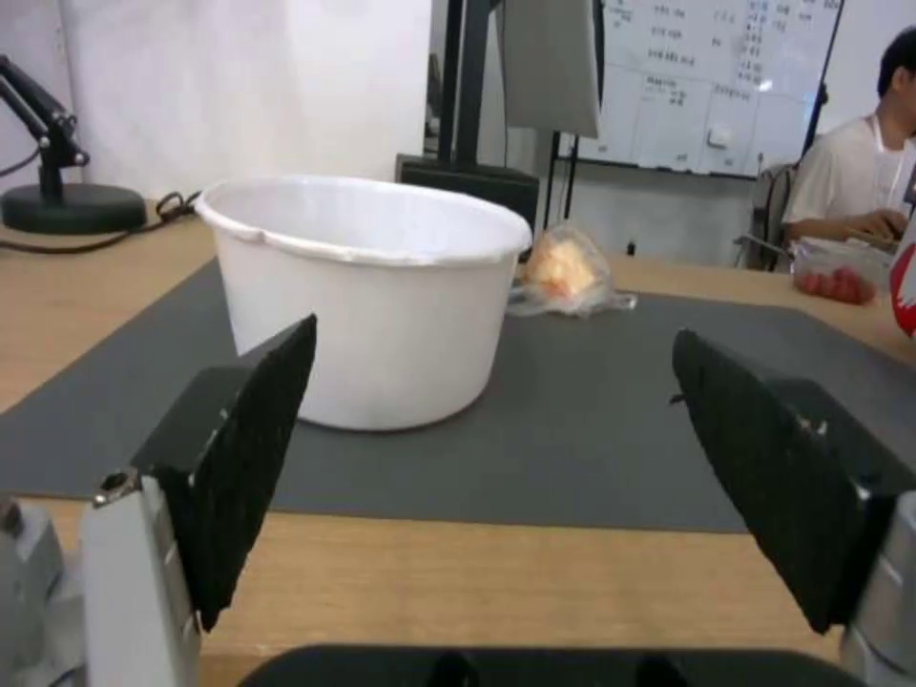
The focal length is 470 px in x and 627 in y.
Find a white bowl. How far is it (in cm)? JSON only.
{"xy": [402, 268], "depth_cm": 24.0}
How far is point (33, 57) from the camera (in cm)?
66.1
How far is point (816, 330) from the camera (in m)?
0.582
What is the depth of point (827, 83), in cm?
294.8
